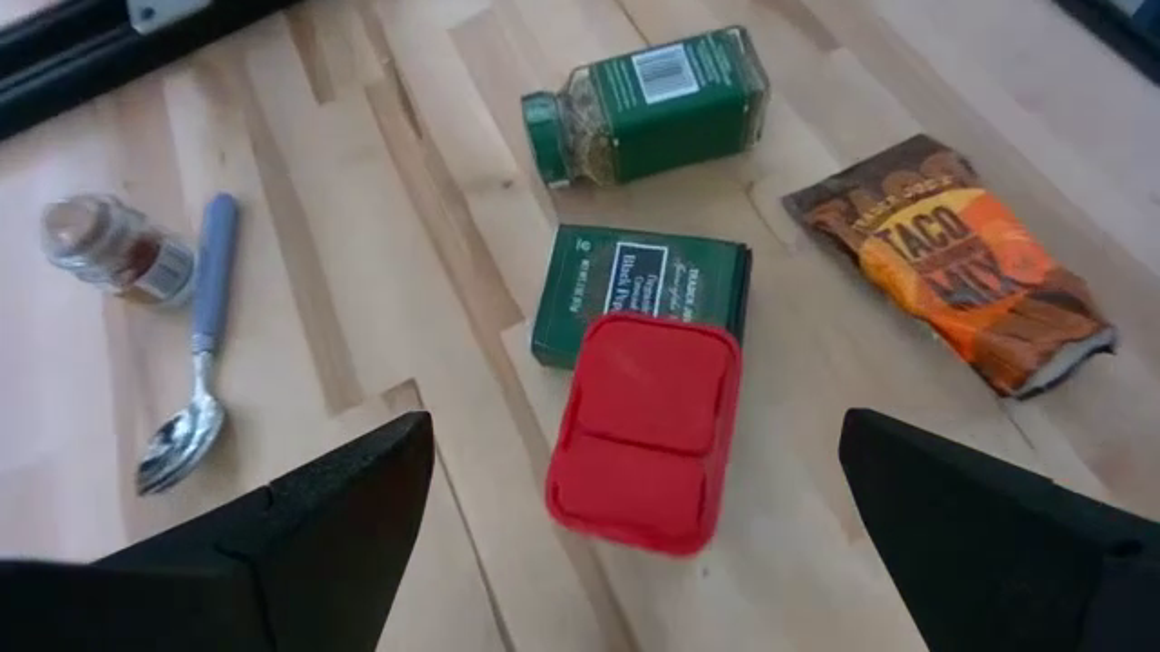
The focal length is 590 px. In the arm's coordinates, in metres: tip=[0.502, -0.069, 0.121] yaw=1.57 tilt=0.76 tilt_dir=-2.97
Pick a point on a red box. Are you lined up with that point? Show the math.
Red box: pixel (647, 431)
Going straight down, the gripper lands at: (655, 477)
Offset right in the image ~ -0.002 m
Offset up in the image ~ 0.012 m
Image right, in the arm's axes = (cos(yaw), sin(yaw)) = (cos(1.57), sin(1.57)) = (0.001, 1.000)
Image up, in the arm's axes = (-sin(yaw), cos(yaw)) = (-1.000, 0.001)
Move = offset right * image right + offset up * image up = -0.002 * (0.001, 1.000) + 0.012 * (-1.000, 0.001) = (-0.012, -0.002) m
New position = tip + move = (0.502, -0.069) + (-0.012, -0.002) = (0.490, -0.071) m
Distance to move = sqrt((-0.012)**2 + (-0.002)**2) = 0.012 m
Lined up (within 0.02 m)? 0.012 < 0.02, so yes
